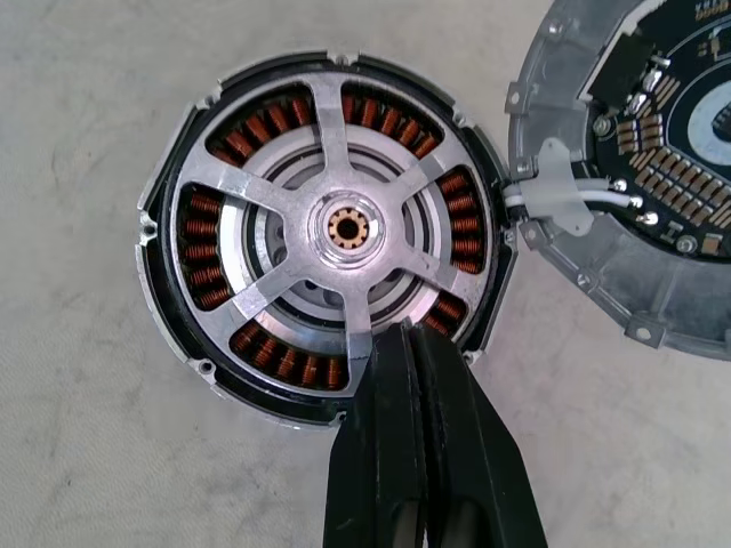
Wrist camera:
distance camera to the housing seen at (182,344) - 4.0 inches.
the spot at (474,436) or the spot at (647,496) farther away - The spot at (647,496).
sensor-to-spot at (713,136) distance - 3.7 inches.
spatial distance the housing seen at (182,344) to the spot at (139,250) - 0.9 inches.
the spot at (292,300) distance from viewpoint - 4.2 inches.
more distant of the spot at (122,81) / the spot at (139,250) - The spot at (122,81).
